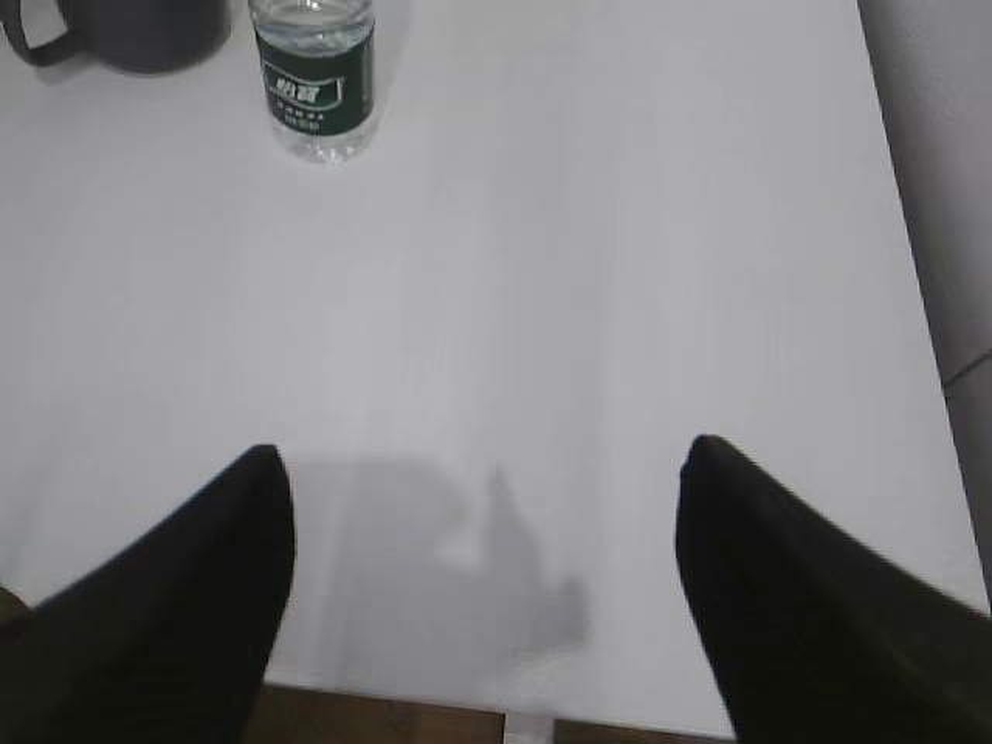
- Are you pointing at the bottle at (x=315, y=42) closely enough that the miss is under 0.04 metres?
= no
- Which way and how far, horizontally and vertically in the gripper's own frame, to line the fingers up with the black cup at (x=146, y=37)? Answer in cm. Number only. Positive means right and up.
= -17.3, 5.3
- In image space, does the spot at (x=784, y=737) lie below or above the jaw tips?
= below
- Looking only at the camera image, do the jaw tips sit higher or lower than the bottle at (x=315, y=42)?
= lower
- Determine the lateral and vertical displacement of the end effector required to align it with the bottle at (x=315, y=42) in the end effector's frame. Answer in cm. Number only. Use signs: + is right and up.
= -7.3, 5.5
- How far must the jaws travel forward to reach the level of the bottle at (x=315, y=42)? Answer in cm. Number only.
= 26.6
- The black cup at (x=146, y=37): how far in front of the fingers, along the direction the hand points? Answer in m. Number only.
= 0.333
